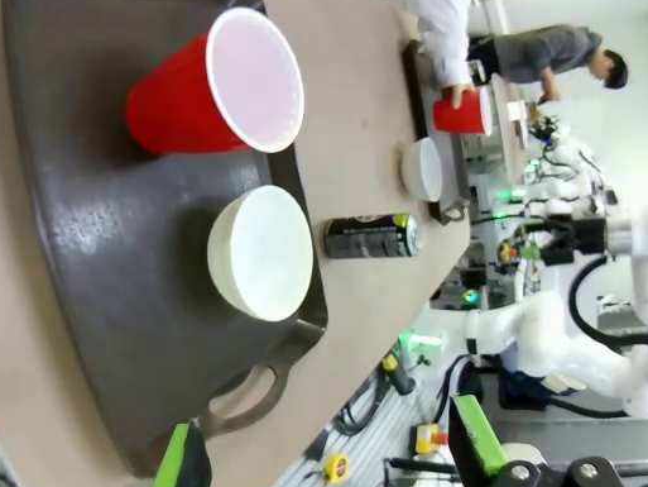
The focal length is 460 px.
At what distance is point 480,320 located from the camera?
1081 millimetres

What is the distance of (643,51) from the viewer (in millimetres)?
3506

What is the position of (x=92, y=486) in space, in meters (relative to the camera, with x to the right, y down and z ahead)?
(-0.162, 0.173, 0.264)

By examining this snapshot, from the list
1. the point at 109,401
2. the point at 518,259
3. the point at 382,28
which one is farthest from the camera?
the point at 518,259

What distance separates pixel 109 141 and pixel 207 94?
0.104m

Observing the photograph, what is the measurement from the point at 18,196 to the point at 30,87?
72 mm

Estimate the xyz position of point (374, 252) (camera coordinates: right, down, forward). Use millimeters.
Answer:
(58, 10, 522)

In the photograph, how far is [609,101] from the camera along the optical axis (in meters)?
3.875

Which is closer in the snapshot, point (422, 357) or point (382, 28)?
point (382, 28)

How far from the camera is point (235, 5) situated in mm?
420

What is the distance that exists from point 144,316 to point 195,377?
0.246 feet

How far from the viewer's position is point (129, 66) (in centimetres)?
31.4

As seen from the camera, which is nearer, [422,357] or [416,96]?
[416,96]

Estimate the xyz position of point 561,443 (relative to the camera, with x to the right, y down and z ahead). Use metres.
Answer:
(1.915, 1.593, 3.093)

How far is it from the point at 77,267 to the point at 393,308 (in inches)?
21.39

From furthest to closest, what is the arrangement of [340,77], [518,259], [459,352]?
[518,259] > [459,352] > [340,77]

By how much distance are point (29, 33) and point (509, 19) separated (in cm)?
461.9

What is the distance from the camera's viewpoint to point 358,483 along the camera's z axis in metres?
0.907

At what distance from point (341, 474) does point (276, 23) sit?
780 mm

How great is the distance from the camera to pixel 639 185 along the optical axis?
3.825 meters

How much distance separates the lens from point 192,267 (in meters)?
0.366

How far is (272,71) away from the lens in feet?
1.047

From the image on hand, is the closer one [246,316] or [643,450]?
[246,316]
